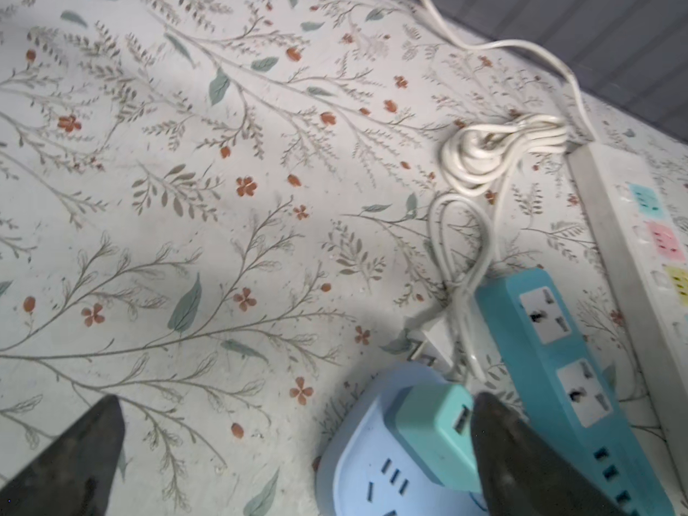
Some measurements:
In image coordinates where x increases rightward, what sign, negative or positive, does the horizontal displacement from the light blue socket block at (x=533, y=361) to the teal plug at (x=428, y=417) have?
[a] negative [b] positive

a

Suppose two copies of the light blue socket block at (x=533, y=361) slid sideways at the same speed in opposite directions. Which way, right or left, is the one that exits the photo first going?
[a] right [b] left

a

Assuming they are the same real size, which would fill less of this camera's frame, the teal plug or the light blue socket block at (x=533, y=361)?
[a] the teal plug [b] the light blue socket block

b

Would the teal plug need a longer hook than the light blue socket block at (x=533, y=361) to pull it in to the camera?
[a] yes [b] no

b

